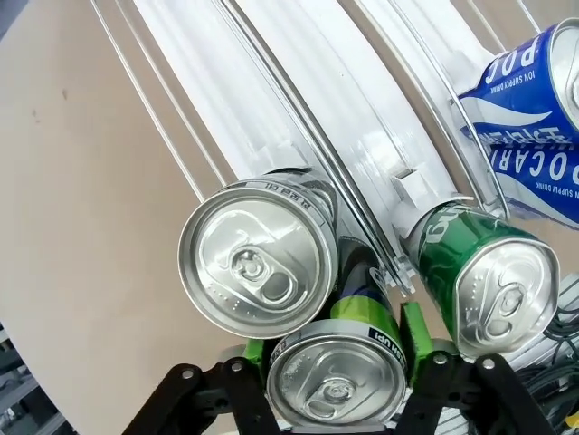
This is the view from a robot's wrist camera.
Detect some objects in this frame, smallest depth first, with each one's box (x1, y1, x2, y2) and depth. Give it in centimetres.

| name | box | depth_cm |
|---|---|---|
| green soda can | [403, 201, 560, 358] | 10.2 |
| blue drink can | [460, 18, 579, 145] | 10.4 |
| green soda can | [267, 237, 406, 426] | 10.6 |
| silver can | [178, 169, 337, 339] | 10.6 |
| blue drink can | [489, 144, 579, 229] | 14.5 |

